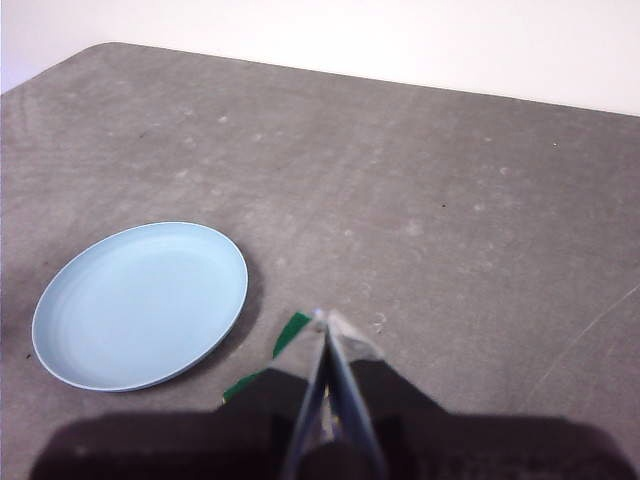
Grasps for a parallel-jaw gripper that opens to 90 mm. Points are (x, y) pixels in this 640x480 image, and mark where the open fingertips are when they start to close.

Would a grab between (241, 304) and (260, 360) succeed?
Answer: No

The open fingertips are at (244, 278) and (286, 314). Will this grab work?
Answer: No

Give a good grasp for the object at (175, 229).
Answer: [[143, 331], [156, 401]]

